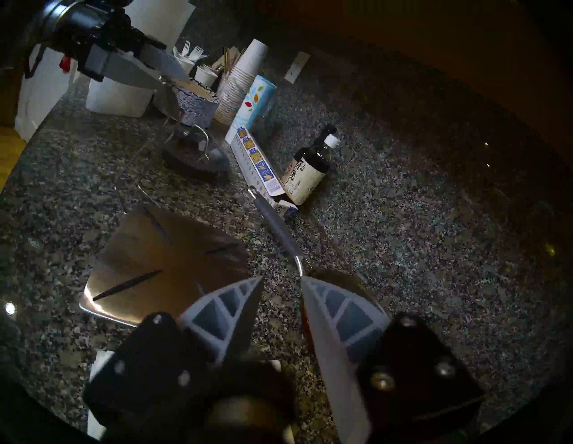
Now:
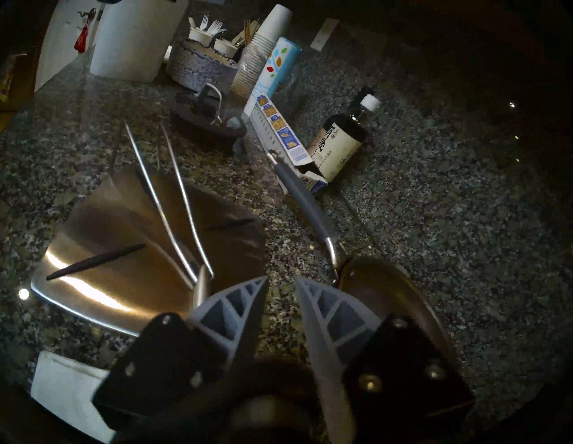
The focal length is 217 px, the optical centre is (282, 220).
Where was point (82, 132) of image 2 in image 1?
[92, 174]
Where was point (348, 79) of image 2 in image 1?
[316, 113]
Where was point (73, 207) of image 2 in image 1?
[99, 241]
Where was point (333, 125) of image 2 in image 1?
[302, 159]
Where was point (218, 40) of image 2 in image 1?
[199, 68]
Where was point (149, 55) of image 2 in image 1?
[139, 93]
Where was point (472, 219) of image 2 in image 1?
[414, 236]
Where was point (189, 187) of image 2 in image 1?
[187, 220]
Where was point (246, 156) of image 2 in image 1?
[229, 185]
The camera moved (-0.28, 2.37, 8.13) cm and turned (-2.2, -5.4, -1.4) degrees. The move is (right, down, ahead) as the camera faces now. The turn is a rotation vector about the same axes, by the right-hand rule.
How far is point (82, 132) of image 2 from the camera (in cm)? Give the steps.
In image 1: (92, 174)
Lens distortion: too large to triangulate
Depth ≈ 22.9 cm
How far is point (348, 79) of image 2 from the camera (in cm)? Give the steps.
In image 1: (316, 113)
Lens distortion: too large to triangulate
Depth ≈ 52.3 cm
